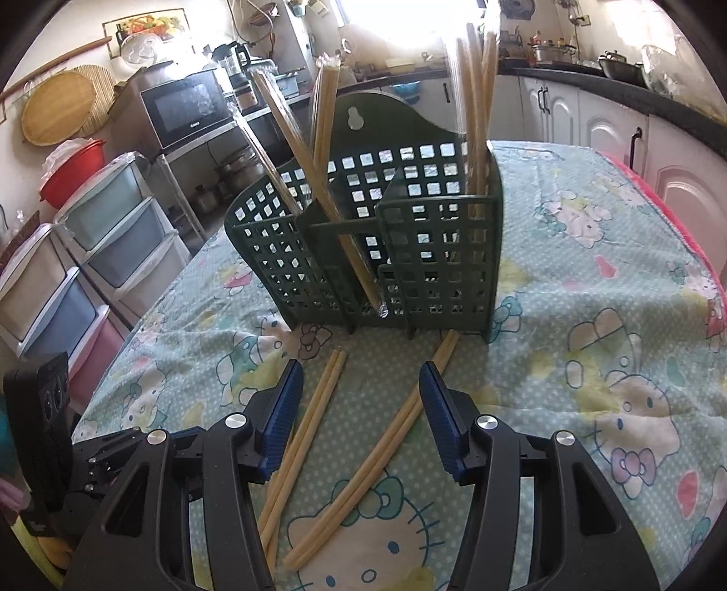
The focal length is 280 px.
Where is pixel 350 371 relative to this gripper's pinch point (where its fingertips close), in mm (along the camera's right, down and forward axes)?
(-9, 15, 67)

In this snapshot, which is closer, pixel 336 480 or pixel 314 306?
pixel 336 480

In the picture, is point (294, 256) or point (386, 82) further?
point (386, 82)

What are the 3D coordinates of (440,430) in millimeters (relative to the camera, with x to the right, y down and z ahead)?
(27, 44, 84)

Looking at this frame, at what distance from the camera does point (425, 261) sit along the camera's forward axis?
0.524 ft

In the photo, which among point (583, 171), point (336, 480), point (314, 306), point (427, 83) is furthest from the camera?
point (427, 83)

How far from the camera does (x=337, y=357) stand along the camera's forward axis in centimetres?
20.4

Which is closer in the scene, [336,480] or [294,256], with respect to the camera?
[336,480]

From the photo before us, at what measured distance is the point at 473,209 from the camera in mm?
125

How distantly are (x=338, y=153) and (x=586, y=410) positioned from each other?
24.8 cm

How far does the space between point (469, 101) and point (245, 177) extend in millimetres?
1191

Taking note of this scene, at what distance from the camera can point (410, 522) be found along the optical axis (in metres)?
0.112

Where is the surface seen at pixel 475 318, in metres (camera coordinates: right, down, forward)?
(0.077, 0.013, 0.177)

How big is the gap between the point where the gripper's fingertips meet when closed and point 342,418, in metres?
0.060

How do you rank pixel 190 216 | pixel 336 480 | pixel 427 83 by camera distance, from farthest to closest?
pixel 427 83, pixel 190 216, pixel 336 480

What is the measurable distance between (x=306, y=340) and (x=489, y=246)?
0.523 ft

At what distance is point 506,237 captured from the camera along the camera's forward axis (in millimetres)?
250

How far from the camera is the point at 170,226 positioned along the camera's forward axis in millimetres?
806

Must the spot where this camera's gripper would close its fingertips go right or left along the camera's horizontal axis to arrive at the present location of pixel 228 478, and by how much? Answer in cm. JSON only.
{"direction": "left", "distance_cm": 3.4}

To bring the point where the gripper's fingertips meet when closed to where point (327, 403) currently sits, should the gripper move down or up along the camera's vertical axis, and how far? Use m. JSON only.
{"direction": "down", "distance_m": 0.035}

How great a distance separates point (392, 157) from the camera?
18.1 centimetres

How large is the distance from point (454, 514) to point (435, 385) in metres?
0.084

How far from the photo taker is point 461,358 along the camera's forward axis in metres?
0.179

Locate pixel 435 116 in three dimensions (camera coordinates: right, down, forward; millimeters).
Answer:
(431, -1067, 1333)

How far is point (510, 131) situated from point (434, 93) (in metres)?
0.493

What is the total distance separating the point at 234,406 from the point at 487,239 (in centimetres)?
21.6

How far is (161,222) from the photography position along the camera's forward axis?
751 mm
